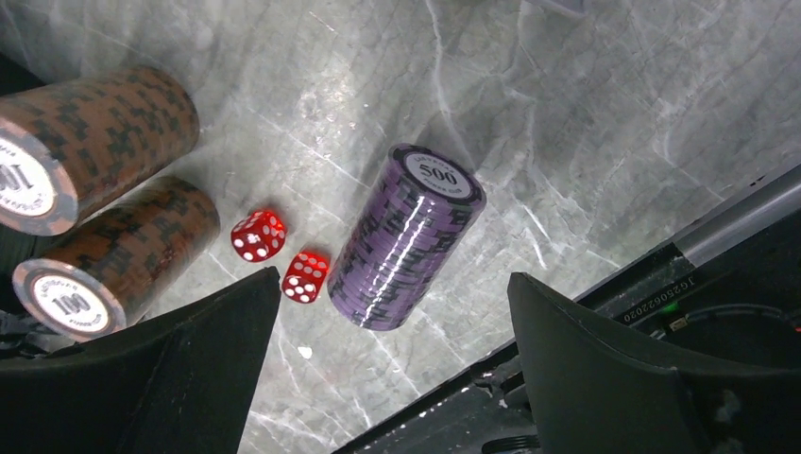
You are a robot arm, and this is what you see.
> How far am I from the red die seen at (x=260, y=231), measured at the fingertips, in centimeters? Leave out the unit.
6.9
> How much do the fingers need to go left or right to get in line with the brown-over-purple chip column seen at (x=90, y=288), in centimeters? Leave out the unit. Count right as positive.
-10.2
